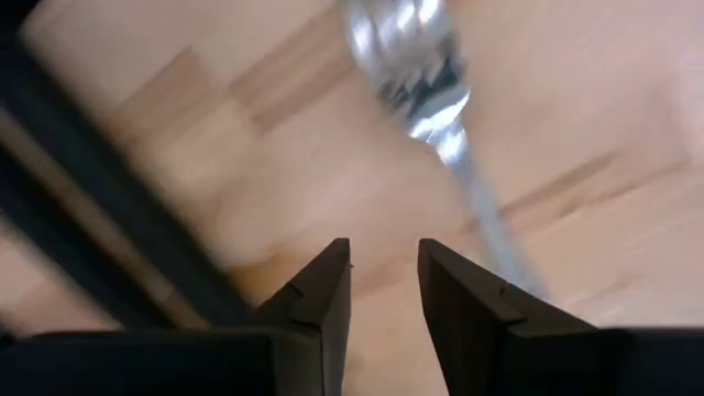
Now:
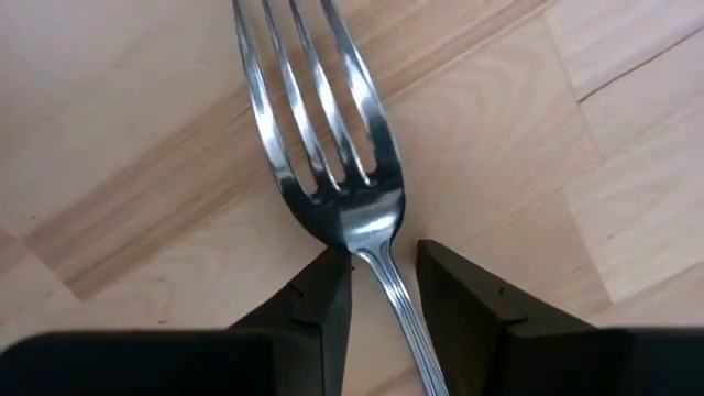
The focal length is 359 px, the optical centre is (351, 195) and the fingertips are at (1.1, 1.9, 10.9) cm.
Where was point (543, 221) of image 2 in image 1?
[625, 87]
